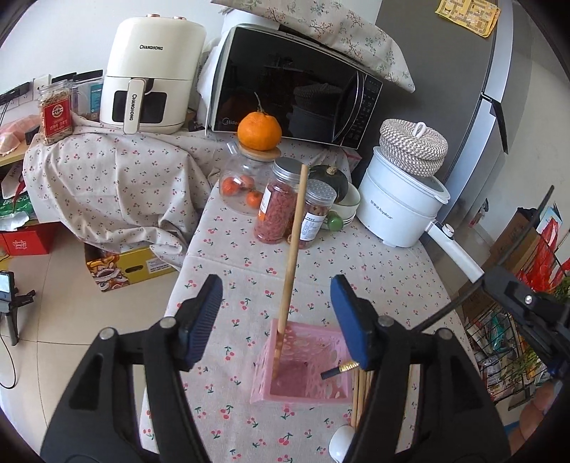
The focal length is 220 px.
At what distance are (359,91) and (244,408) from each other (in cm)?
69.8

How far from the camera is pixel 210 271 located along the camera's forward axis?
31.2cm

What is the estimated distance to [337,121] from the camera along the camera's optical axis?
545mm

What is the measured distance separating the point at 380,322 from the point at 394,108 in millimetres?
816

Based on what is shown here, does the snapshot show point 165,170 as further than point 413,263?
No

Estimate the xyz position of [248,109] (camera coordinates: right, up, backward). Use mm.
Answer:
(-77, 266, -421)

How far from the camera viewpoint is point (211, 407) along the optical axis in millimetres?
173

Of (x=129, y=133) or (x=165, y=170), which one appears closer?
(x=129, y=133)

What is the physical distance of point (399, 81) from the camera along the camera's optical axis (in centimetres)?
45.2

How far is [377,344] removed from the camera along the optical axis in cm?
7.0

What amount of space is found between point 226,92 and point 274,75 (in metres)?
0.110

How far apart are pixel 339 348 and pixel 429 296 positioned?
1.187 ft

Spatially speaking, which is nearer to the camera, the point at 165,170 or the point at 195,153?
the point at 165,170

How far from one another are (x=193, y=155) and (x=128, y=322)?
0.480 meters

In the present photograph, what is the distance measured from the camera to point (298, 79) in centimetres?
41.3

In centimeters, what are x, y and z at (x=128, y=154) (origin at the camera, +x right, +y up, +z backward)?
(-33.5, 16.4, -36.3)

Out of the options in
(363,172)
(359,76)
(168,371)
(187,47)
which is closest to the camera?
(168,371)

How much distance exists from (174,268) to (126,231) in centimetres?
20.0

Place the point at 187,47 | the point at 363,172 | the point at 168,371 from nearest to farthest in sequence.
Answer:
the point at 168,371
the point at 187,47
the point at 363,172

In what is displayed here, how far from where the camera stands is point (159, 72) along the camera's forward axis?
310 mm

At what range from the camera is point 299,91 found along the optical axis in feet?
1.439

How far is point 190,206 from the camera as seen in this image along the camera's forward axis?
19.99 inches

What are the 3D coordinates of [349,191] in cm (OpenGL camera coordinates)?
(15.4, 9.4, -50.1)
